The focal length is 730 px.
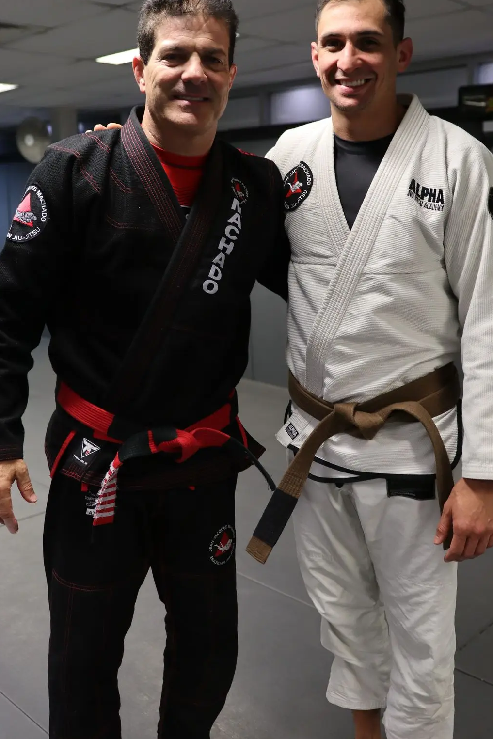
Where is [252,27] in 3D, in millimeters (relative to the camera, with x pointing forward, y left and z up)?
(3714, -30, 1758)

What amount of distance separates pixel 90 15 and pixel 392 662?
10.7 ft

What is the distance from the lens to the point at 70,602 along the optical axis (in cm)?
140

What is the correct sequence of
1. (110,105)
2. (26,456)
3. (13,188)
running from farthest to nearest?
(13,188)
(110,105)
(26,456)

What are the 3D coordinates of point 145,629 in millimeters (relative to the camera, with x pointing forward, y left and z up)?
(2293, 315, -809)

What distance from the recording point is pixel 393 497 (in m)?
1.40

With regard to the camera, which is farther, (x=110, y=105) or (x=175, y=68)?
(x=110, y=105)

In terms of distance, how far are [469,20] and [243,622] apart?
3.04m

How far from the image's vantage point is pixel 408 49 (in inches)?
55.0

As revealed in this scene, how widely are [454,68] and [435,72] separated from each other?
0.13 meters

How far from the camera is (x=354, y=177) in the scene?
1.40 m

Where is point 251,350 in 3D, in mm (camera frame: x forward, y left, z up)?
(5698, -43, 149)

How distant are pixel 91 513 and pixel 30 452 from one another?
2774 millimetres

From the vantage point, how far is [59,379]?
4.70 feet

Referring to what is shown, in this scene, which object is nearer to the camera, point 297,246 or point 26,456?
point 297,246

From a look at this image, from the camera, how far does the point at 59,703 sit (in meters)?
1.43

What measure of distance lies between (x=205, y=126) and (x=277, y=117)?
442 cm

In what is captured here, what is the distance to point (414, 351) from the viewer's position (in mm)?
1373

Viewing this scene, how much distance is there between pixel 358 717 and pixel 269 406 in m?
3.31

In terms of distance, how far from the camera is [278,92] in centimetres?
539

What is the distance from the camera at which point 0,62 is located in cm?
462

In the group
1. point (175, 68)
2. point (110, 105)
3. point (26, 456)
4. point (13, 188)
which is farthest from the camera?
point (13, 188)
